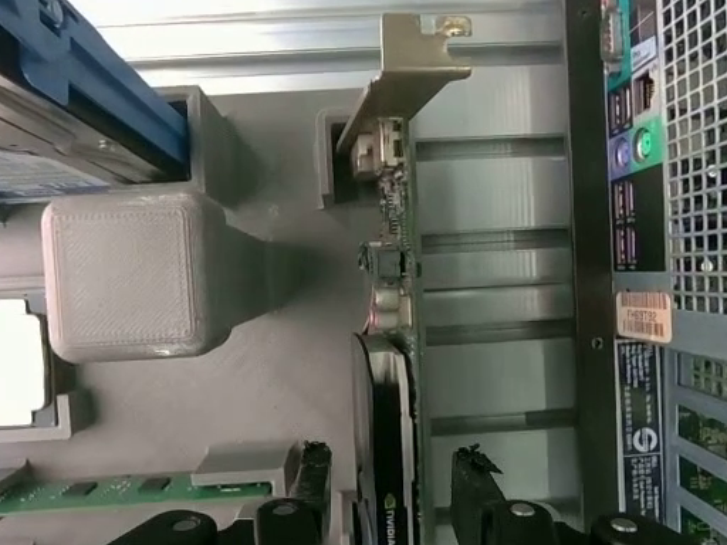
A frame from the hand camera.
Question: the depth at pixel (145,212), in m? Just the number.
Answer: 0.093

Question: Roughly how far is pixel (509,61) from pixel (707,373) in the actual scene, in m? Just the number.
Answer: 0.148

Question: Checking: how far is pixel (37,318) from pixel (605,494), in m? Just the number.
Answer: 0.238

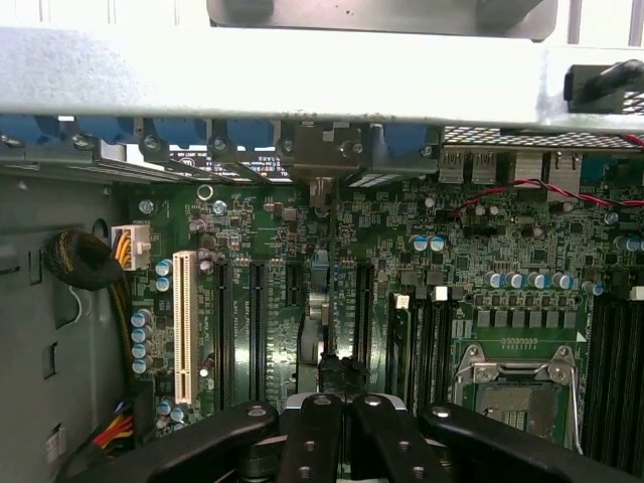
Question: the depth at pixel (612,278), in m? Just the number.
Answer: 0.232

Question: Roughly how far is pixel (608,75) from pixel (343,136) in the actual scene, in m? Just the number.
Answer: 0.063

Question: Checking: how far is pixel (413,67) from pixel (478,301), in m? Just the number.
Answer: 0.187

